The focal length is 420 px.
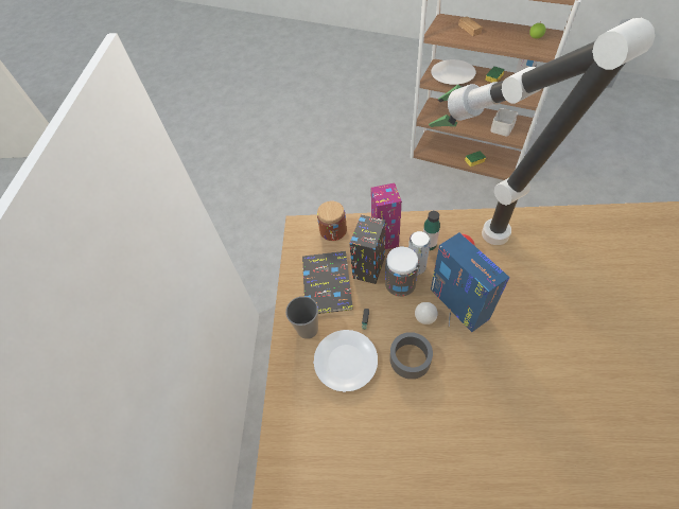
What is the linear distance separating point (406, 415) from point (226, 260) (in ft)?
2.81

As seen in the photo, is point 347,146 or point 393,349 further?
point 347,146

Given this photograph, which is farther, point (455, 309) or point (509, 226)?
point (509, 226)

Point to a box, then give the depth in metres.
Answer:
(387,211), 1.089 metres

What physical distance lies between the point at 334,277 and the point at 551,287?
0.57m

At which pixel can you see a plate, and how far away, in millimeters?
(345, 361), 1035 millimeters

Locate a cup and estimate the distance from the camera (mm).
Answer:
(303, 314), 1087 mm

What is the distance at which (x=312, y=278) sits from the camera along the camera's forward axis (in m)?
1.17

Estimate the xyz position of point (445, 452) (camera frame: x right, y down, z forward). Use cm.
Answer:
(22.7, 42.5, 90.5)

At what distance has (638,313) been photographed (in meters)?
1.05

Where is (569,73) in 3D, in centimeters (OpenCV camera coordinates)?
(42.6, -33.5, 78.1)

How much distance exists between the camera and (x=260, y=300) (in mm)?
1967

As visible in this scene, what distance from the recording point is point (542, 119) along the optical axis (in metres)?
2.55

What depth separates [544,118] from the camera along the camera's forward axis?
2.55 metres

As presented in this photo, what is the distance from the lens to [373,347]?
103.6 cm

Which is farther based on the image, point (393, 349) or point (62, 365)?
point (393, 349)

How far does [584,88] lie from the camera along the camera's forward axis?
29.51 inches

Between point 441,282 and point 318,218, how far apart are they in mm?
391

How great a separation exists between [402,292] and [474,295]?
21.0 centimetres

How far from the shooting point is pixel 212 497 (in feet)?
4.31
